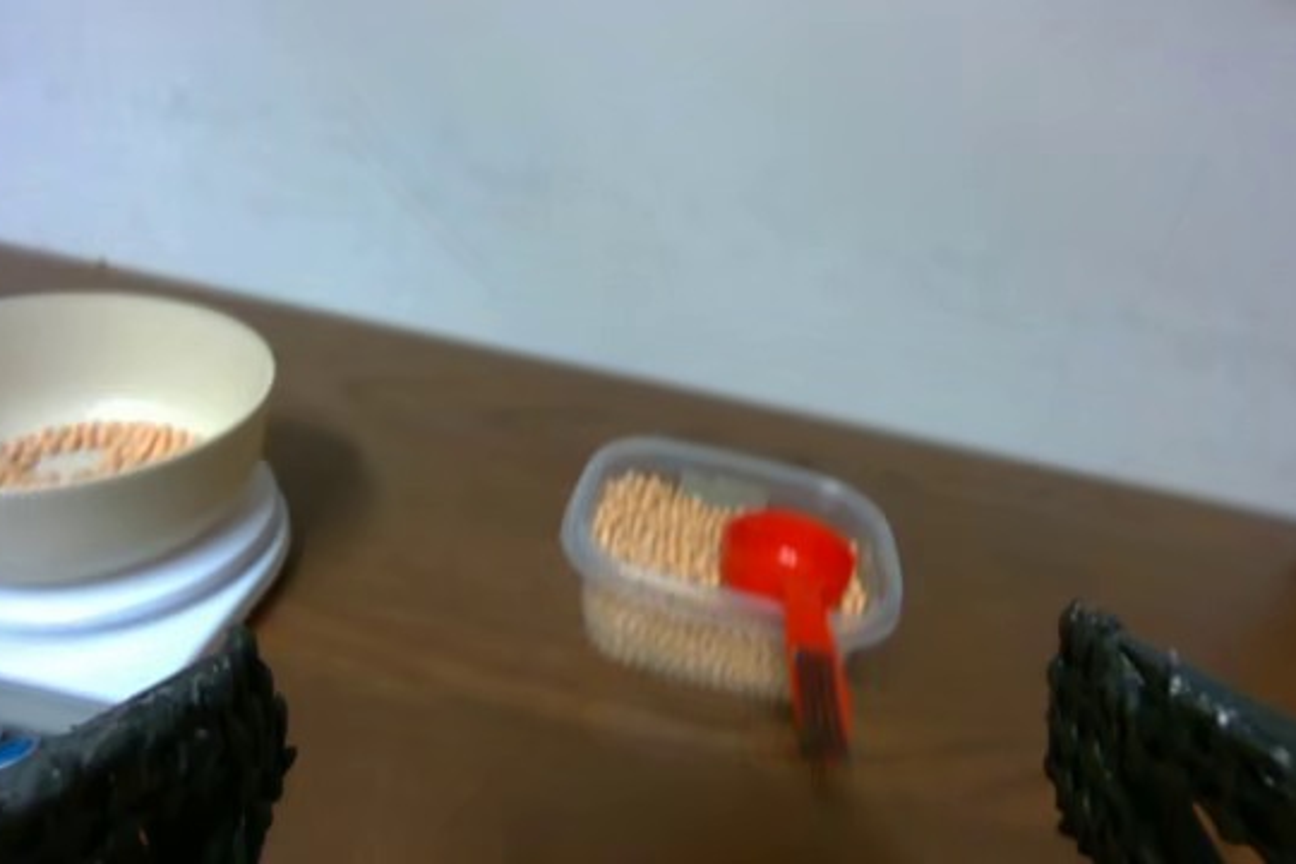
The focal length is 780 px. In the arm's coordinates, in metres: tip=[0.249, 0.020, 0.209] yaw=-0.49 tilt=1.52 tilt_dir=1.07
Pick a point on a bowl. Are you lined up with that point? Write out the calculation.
Bowl: at (13, 368)
Going straight down, the gripper lands: below the picture
Error right in the picture ≈ -0.289 m
Error up in the picture ≈ 0.270 m
Picture right, in the arm's axes = (cos(yaw), sin(yaw)) = (cos(-0.49), sin(-0.49)) = (0.882, -0.471)
Picture up, in the arm's axes = (-sin(yaw), cos(yaw)) = (0.471, 0.882)
Move = error right × picture right + error up × picture up = -0.289 × (0.882, -0.471) + 0.270 × (0.471, 0.882) = (-0.128, 0.374) m
New position = tip + move = (0.249, 0.020) + (-0.128, 0.374) = (0.121, 0.394) m
Length of the move = √((-0.128)² + 0.374²) = 0.395 m
Lined up (within 0.02 m)? 0.395 ≥ 0.02, so no
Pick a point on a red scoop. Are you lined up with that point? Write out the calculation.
Red scoop: at (795, 572)
Going straight down, the gripper lands: below the picture
Error right in the picture ≈ 0.093 m
Error up in the picture ≈ 0.229 m
Picture right, in the arm's axes = (cos(yaw), sin(yaw)) = (cos(-0.49), sin(-0.49)) = (0.882, -0.471)
Picture up, in the arm's axes = (-sin(yaw), cos(yaw)) = (0.471, 0.882)
Move = error right × picture right + error up × picture up = 0.093 × (0.882, -0.471) + 0.229 × (0.471, 0.882) = (0.190, 0.158) m
New position = tip + move = (0.249, 0.020) + (0.190, 0.158) = (0.439, 0.178) m
Length of the move = √(0.190² + 0.158²) = 0.247 m
Lined up (within 0.02 m)? 0.247 ≥ 0.02, so no
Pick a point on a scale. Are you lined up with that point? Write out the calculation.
Scale: at (92, 639)
Going straight down, the gripper lands: below the picture
Error right in the picture ≈ -0.198 m
Error up in the picture ≈ 0.167 m
Picture right, in the arm's axes = (cos(yaw), sin(yaw)) = (cos(-0.49), sin(-0.49)) = (0.882, -0.471)
Picture up, in the arm's axes = (-sin(yaw), cos(yaw)) = (0.471, 0.882)
Move = error right × picture right + error up × picture up = -0.198 × (0.882, -0.471) + 0.167 × (0.471, 0.882) = (-0.096, 0.241) m
New position = tip + move = (0.249, 0.020) + (-0.096, 0.241) = (0.153, 0.261) m
Length of the move = √((-0.096)² + 0.241²) = 0.259 m
Lined up (within 0.02 m)? 0.259 ≥ 0.02, so no
